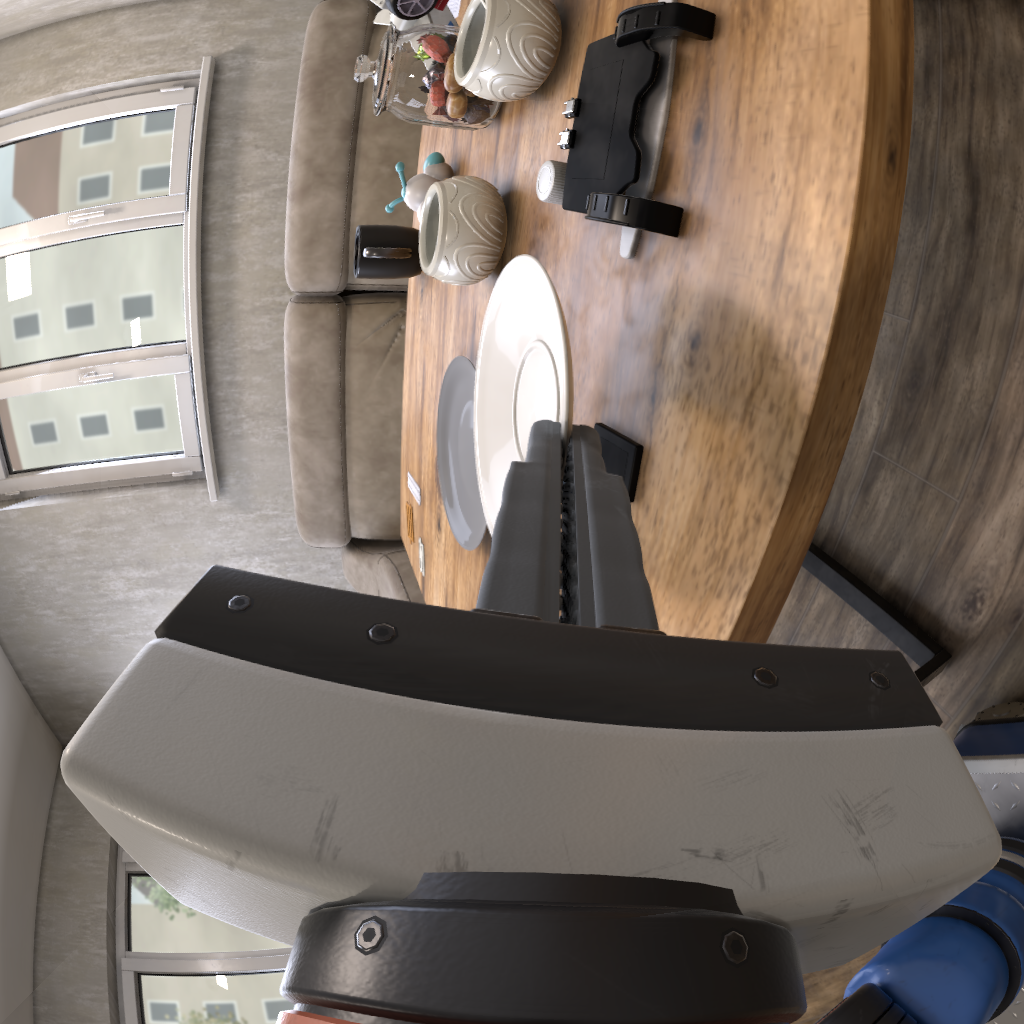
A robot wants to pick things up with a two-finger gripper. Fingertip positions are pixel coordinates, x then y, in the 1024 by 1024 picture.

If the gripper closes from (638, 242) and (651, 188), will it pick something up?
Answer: Yes

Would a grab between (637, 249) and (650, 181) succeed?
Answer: Yes

